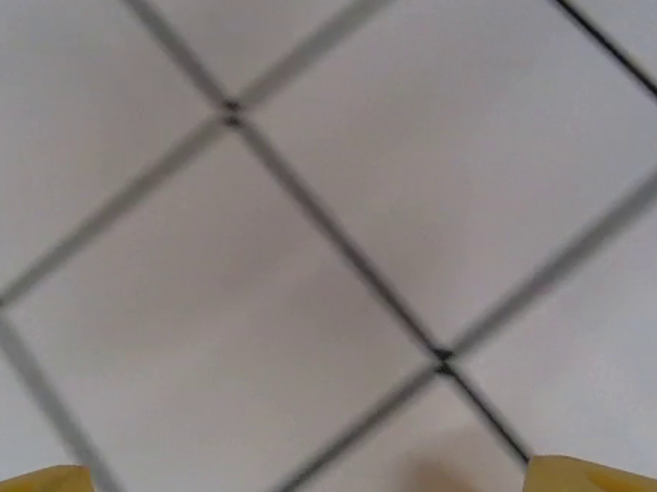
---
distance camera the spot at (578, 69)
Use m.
0.185 meters

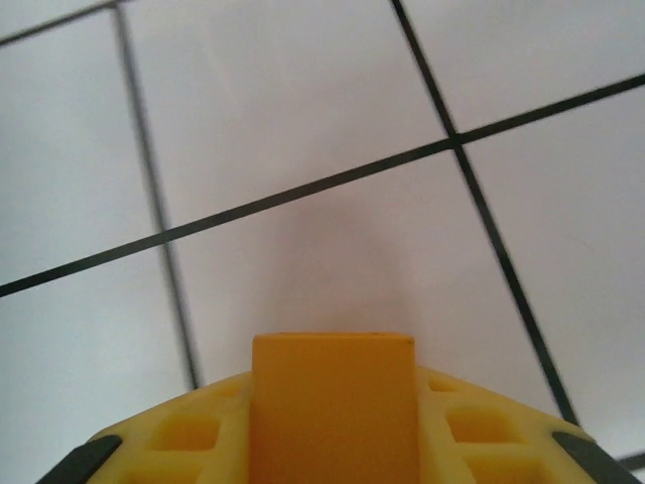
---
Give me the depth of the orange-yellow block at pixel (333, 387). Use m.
0.077 meters

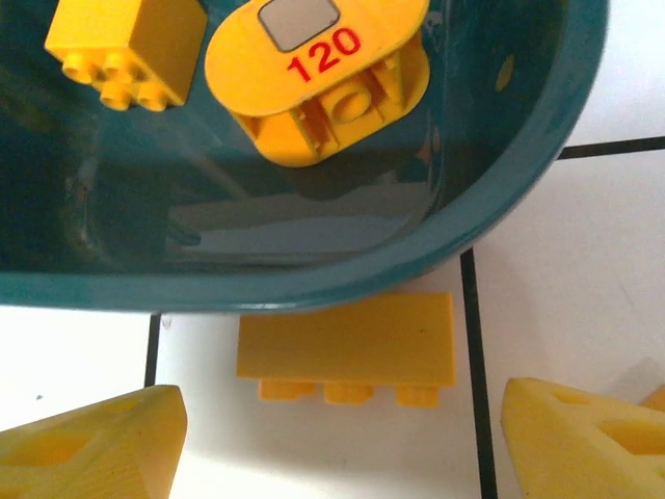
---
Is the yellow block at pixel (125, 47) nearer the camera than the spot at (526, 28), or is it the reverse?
The spot at (526, 28)

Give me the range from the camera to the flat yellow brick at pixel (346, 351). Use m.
0.089 meters

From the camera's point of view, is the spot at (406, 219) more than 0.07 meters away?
Yes

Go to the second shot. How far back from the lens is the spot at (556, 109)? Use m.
0.126 meters

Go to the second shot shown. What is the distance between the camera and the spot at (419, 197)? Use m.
0.125 meters

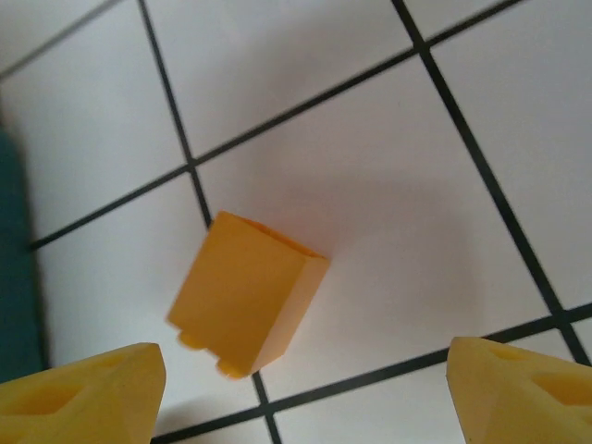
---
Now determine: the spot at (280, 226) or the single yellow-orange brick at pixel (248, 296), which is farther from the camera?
The spot at (280, 226)

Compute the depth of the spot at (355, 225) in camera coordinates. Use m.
0.129 meters

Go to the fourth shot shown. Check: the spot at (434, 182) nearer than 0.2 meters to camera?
Yes

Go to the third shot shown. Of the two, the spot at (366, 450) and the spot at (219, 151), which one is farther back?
The spot at (219, 151)

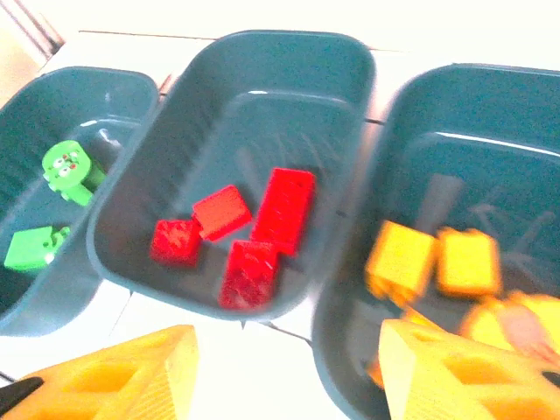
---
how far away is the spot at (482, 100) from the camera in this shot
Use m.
0.248 meters

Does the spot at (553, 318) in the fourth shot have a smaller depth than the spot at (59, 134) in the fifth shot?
Yes

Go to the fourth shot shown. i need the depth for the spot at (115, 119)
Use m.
0.169 meters

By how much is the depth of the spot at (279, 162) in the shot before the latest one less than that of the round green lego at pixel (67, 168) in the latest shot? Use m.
0.171 meters

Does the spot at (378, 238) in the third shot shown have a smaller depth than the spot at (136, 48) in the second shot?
Yes

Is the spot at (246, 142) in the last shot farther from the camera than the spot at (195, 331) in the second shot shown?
Yes

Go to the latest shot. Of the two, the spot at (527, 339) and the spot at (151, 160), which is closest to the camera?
The spot at (527, 339)

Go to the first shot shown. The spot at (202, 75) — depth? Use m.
0.192 meters

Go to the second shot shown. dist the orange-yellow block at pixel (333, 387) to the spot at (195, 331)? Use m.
0.064 meters

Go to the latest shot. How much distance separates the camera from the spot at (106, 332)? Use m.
0.265 meters

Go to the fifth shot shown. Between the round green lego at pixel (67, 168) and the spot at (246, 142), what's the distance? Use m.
0.164 meters

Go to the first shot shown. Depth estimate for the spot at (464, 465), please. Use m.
0.163 meters

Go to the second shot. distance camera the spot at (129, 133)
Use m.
0.142 meters

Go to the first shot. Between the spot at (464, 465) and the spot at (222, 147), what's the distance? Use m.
0.119 meters

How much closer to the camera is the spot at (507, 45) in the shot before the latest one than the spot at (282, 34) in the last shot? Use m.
0.174 meters

